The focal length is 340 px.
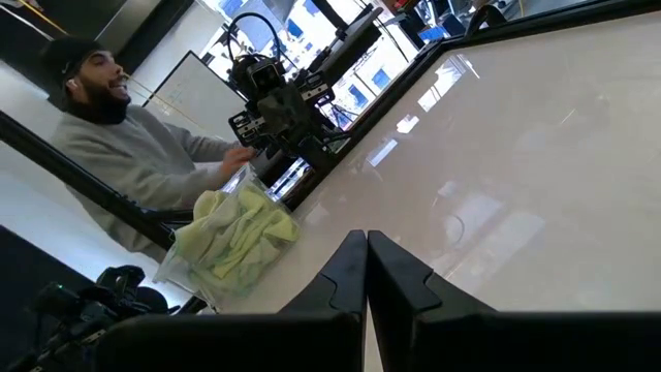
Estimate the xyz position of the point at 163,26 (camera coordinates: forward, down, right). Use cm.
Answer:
(337.9, -164.3, -176.8)

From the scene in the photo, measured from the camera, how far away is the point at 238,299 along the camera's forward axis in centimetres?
65.4

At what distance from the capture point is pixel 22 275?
2065 millimetres

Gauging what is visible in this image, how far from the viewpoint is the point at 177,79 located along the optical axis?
131.65 inches

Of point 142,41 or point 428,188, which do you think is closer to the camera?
point 428,188

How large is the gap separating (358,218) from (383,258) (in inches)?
16.80

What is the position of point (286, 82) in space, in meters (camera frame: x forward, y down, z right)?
(0.606, -0.191, -0.092)

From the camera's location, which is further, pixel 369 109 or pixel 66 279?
pixel 66 279

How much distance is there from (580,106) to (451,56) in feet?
1.352

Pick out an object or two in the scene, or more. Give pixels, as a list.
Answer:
- person (135, 155)

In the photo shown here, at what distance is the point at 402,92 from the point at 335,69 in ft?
1.206

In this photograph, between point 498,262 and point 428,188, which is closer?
point 498,262

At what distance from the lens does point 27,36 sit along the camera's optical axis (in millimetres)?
3020

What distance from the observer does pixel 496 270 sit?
26.9cm

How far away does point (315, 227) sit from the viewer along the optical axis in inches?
24.11

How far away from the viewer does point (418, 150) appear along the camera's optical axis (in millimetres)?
513

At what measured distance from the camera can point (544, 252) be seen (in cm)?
24.8

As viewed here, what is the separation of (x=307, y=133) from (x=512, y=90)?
1.400ft
